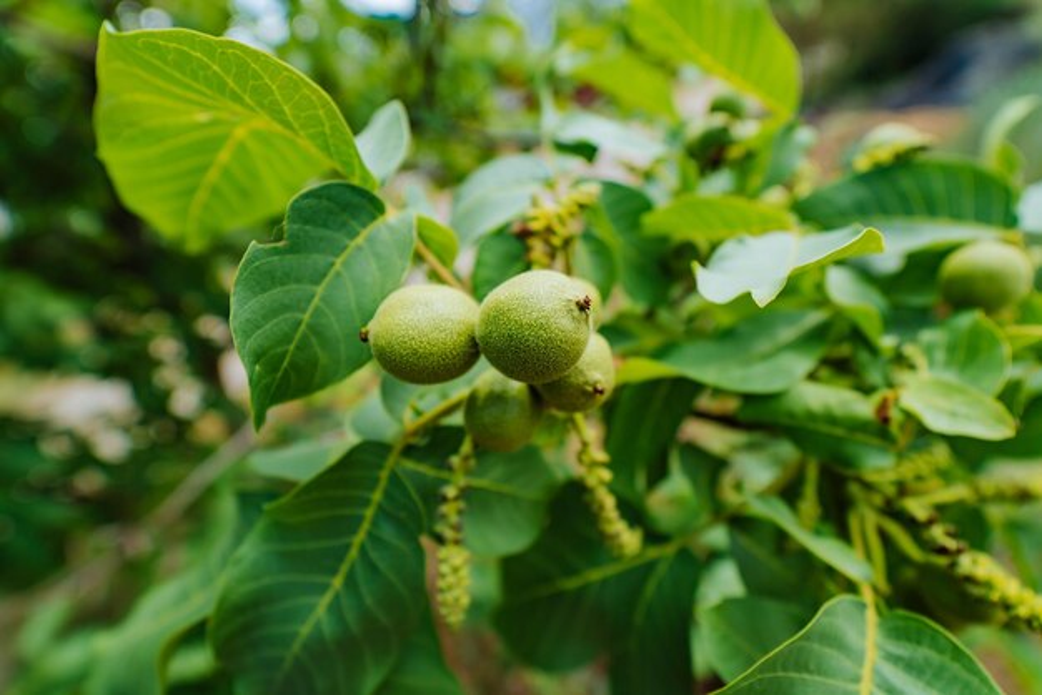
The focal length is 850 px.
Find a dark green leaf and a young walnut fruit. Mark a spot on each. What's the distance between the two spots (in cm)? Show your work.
Dark green leaf: pixel (826, 423), depth ≈ 30.4 cm
Young walnut fruit: pixel (425, 333), depth ≈ 24.4 cm
Gap in the image plane ≈ 14.0 cm
Depth gap = 30.4 - 24.4 = 6.0 cm
Total distance = √(gap in the image plane² + depth gap²) = √(14.0² + 6.0²) = 15.2 cm
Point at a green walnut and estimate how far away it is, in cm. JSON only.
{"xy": [535, 326], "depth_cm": 22.9}
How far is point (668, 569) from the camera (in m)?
0.356
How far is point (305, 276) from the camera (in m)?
0.257
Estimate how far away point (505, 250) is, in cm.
29.5
